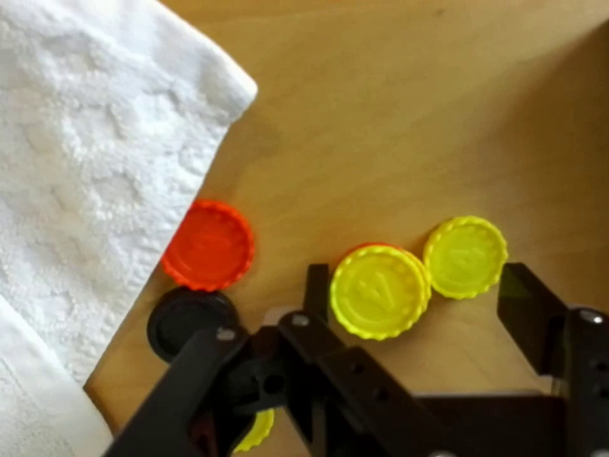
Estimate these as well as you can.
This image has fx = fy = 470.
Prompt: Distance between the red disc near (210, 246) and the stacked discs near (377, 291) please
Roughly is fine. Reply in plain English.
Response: Roughly 0.06 meters.

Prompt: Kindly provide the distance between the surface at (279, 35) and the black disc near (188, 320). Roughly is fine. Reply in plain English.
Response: approx 0.10 meters

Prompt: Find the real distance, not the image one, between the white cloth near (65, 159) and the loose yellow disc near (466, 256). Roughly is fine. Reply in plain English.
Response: I'd say 0.13 meters.

